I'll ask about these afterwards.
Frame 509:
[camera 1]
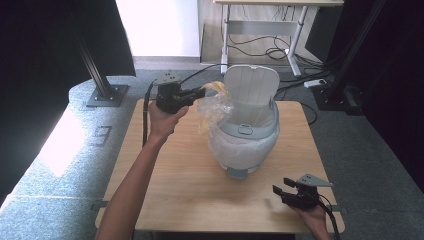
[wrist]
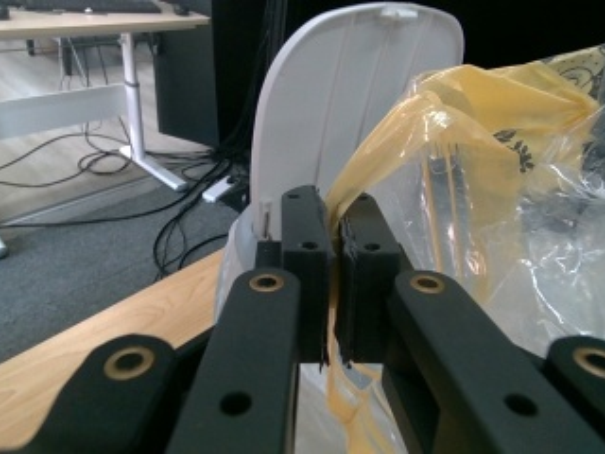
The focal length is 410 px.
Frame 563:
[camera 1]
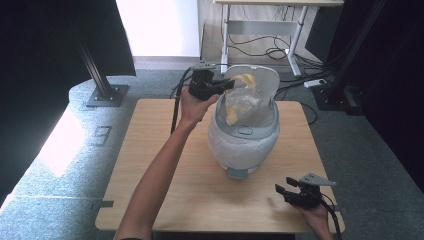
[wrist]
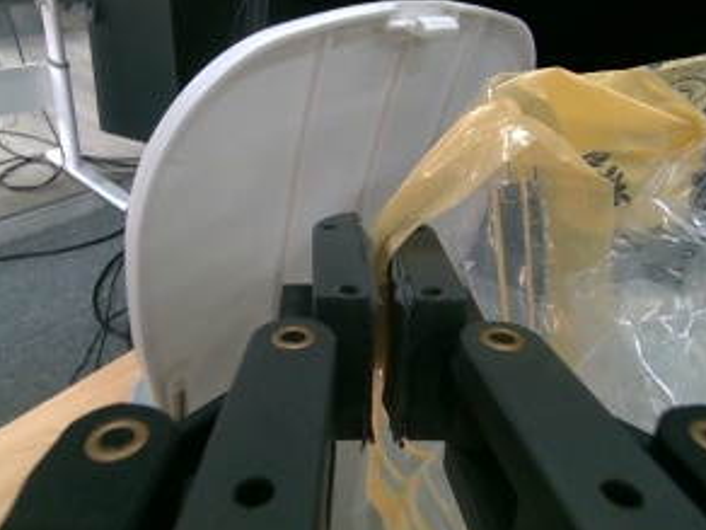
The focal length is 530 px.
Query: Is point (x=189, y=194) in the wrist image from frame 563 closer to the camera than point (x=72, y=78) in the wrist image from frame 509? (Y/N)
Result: Y
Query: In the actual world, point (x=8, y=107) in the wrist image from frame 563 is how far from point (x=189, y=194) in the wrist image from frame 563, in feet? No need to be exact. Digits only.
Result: 6
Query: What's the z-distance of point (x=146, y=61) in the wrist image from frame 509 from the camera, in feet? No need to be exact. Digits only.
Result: 8
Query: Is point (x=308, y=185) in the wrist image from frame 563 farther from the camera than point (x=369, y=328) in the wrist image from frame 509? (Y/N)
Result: Y
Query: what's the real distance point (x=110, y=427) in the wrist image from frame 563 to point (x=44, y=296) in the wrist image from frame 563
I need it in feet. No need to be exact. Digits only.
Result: 5
